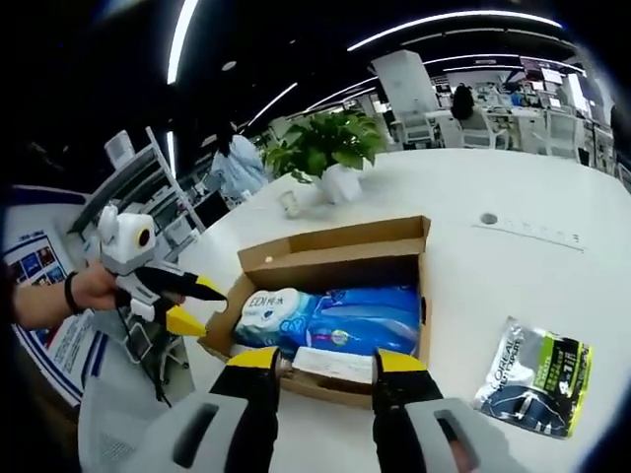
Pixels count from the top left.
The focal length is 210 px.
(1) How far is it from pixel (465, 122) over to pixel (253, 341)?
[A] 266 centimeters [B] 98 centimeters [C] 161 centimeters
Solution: A
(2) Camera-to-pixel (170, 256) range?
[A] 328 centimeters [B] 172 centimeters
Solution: B
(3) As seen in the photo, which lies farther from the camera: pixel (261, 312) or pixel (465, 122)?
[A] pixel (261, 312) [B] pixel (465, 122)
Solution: B
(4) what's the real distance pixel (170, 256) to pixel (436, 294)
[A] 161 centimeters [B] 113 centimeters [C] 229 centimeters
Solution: C
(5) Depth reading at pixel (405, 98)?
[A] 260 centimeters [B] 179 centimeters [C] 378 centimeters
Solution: C
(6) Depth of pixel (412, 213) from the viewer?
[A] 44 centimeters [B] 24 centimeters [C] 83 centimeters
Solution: A
